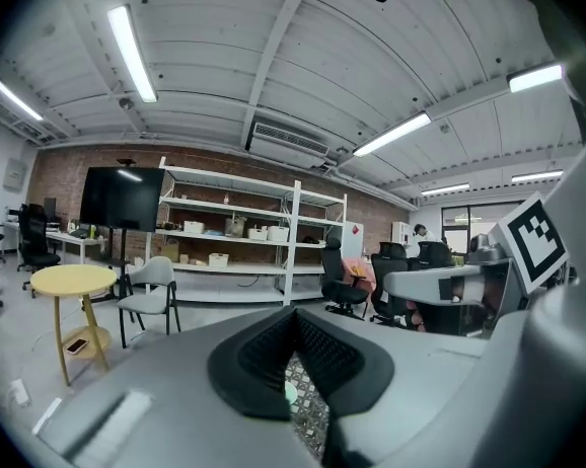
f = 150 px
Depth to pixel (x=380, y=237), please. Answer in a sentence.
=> It's roughly 4.03 m from the lens.
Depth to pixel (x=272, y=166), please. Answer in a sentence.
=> It's roughly 2.78 m from the lens.
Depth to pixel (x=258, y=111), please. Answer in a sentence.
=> It's roughly 1.85 m from the lens.
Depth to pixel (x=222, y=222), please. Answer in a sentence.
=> It's roughly 2.41 m from the lens.
